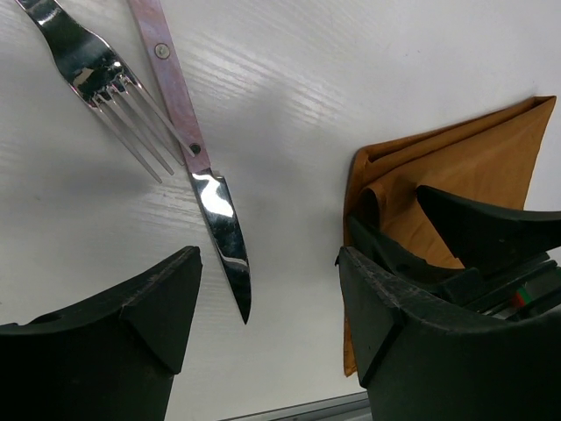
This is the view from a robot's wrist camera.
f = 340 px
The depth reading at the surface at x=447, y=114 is 0.270m.
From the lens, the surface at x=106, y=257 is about 0.177m away.
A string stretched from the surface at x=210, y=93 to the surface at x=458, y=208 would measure 0.178m.
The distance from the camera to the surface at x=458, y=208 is 0.234m.
